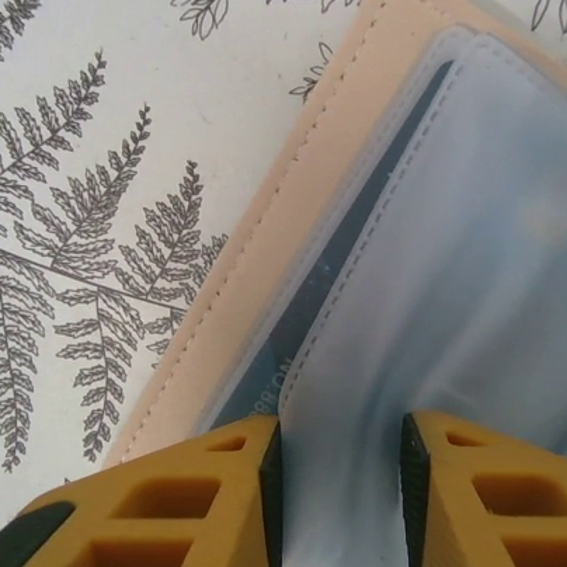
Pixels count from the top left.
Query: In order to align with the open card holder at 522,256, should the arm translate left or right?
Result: Going by the photo, right.
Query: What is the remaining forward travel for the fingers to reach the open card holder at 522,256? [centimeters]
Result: 0.9cm forward.
